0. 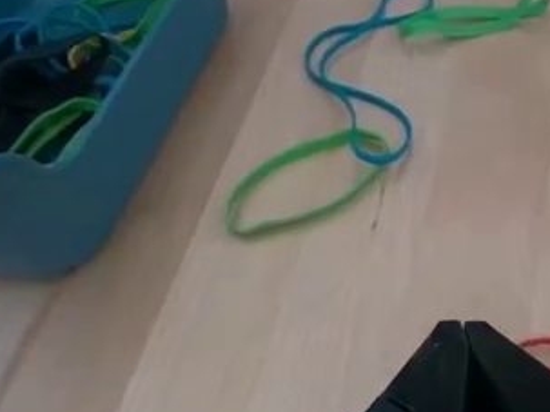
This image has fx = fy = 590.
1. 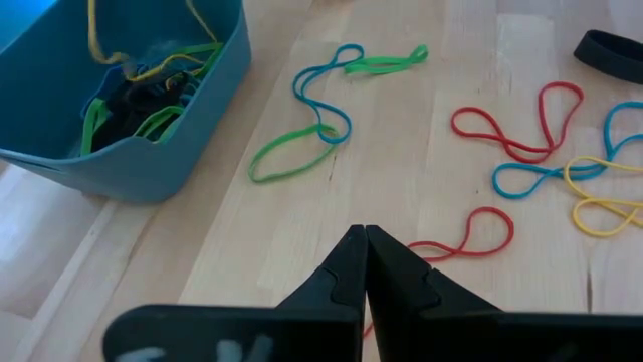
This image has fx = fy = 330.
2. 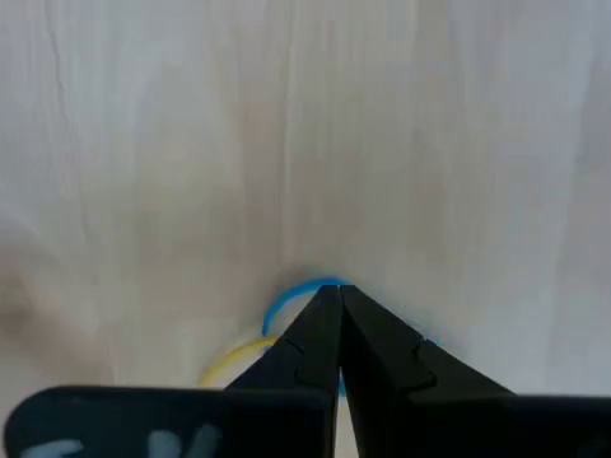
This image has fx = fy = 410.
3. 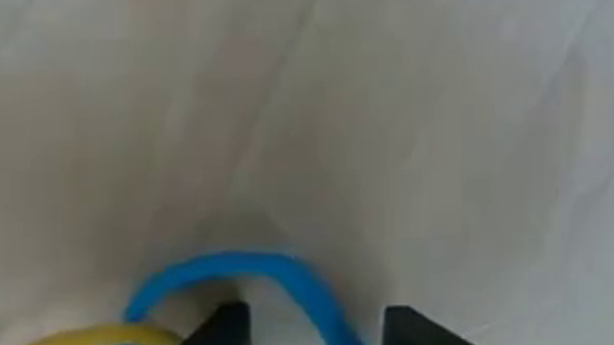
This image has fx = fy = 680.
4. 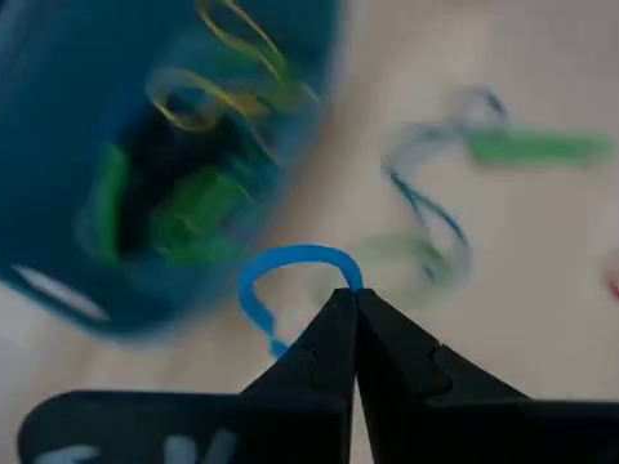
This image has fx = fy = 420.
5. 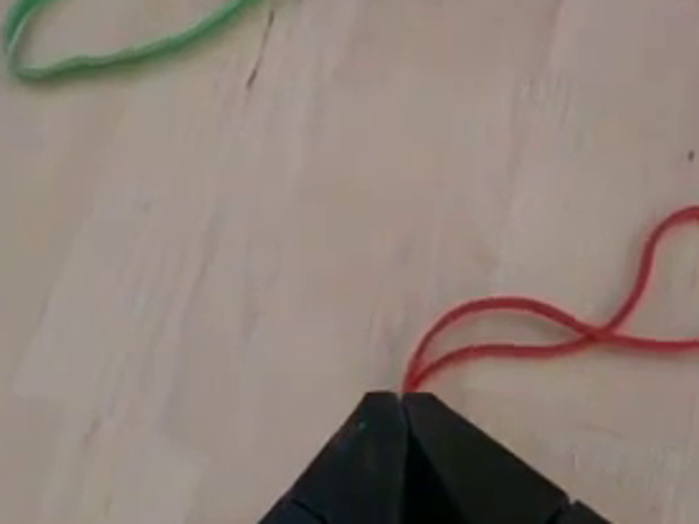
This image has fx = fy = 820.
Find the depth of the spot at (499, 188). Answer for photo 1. 21.8 centimeters.
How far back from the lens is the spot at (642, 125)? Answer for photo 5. 19.1 centimeters.
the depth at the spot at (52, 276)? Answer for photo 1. 22.6 centimeters.
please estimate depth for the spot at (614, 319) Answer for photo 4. 22.2 centimeters.
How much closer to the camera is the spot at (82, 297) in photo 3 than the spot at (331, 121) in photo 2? 2.4 centimeters.
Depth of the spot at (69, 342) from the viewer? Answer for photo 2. 12.0 centimeters.
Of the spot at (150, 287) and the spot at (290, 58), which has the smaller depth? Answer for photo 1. The spot at (150, 287).
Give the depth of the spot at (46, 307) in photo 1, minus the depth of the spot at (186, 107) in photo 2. 10.8 centimeters.
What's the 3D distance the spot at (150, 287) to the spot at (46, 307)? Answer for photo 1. 7.2 centimeters.
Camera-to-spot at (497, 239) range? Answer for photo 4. 23.9 centimeters.
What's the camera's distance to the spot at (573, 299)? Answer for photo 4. 22.7 centimeters.
